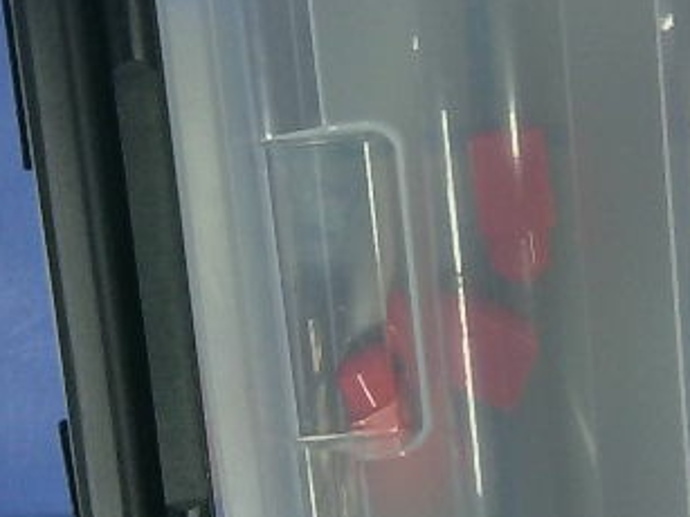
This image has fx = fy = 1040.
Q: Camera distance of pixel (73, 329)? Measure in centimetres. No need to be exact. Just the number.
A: 27
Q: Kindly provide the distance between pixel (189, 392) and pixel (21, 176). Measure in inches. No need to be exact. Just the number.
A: 8
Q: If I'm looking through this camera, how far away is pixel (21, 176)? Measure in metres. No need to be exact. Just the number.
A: 0.44
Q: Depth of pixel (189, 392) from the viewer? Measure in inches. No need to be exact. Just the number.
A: 11
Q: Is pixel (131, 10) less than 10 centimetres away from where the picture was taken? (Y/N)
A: N
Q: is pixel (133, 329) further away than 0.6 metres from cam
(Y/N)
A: N
